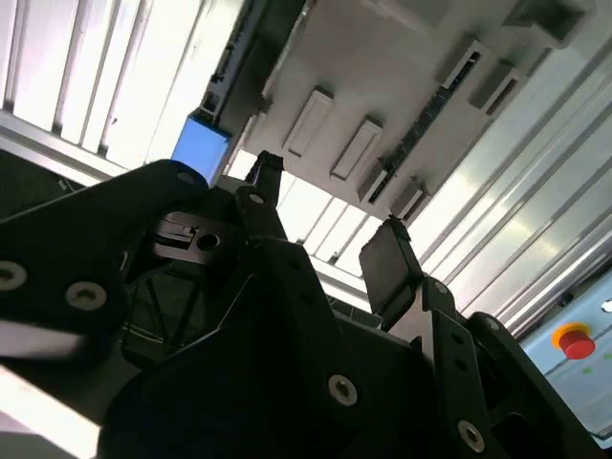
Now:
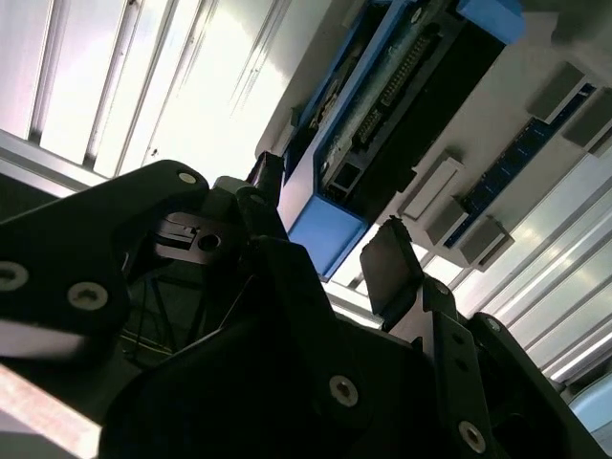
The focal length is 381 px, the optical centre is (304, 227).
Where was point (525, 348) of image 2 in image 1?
[463, 307]
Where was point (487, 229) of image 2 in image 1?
[410, 188]
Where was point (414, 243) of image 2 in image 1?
[348, 203]
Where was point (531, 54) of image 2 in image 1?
[431, 28]
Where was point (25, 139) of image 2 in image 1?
[1, 108]
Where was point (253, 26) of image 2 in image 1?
[191, 6]
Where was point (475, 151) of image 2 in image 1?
[393, 116]
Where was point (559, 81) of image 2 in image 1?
[458, 52]
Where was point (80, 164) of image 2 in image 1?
[49, 131]
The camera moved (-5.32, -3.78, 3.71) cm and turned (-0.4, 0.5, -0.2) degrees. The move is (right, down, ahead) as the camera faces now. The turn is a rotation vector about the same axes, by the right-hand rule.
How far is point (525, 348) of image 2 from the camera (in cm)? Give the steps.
In image 1: (463, 307)
Lens distortion: small
Without the rotation = (463, 307) rotated by (0.4, -0.5, 0.2) degrees = (459, 304)
Disparity in x = 459 - 525 = -66 px
Pixels from centre = 459 - 304 = 155 px
Depth = (focal length * move right - pixels from centre * move ahead) / disparity = (381 * (-5.32) - 155 * 3.71) / (-66) = (-2026.92 - 575.05) / (-66) = -2601.97 / (-66) = 39.4 cm
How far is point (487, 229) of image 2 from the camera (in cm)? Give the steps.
In image 1: (410, 188)
Lens distortion: small
Without the rotation = (410, 188) rotated by (0.4, -0.5, 0.2) degrees = (407, 186)
Disparity in x = 407 - 487 = -80 px
Pixels from centre = 407 - 304 = 103 px
Depth = (focal length * move right - pixels from centre * move ahead) / disparity = (381 * (-5.32) - 103 * 3.71) / (-80) = (-2026.92 - 382.13) / (-80) = -2409.05 / (-80) = 30.1 cm
